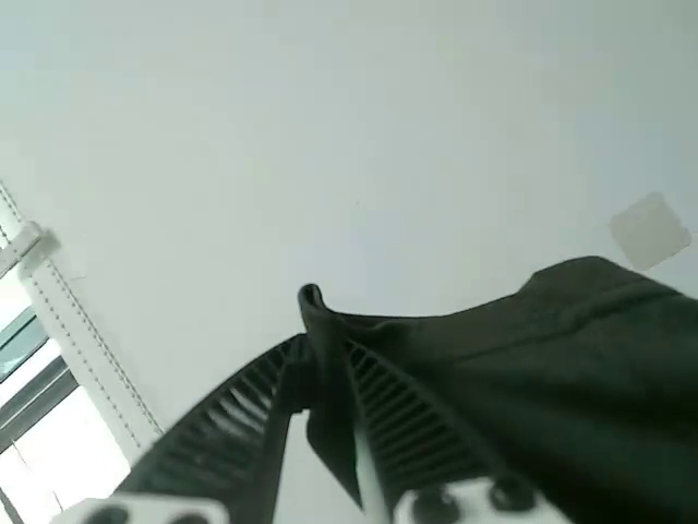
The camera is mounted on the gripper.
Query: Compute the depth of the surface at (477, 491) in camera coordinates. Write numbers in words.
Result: three inches
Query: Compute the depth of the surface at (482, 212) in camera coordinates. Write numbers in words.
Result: seventeen inches
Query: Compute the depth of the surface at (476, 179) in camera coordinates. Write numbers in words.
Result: seventeen inches
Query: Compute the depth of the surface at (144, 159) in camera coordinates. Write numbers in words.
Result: twenty-one inches
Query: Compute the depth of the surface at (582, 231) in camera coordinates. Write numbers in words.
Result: seventeen inches
